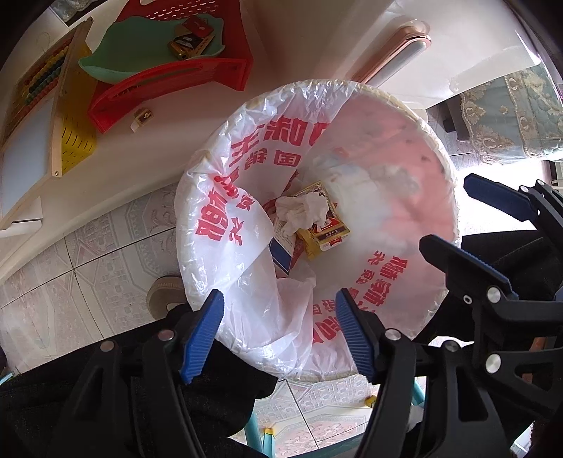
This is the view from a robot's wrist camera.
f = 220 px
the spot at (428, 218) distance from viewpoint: 196 millimetres
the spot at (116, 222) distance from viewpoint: 337 millimetres
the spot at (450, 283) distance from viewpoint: 76 millimetres
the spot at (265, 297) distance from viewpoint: 214 millimetres
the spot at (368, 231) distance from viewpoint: 308 millimetres
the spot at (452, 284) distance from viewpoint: 75 millimetres
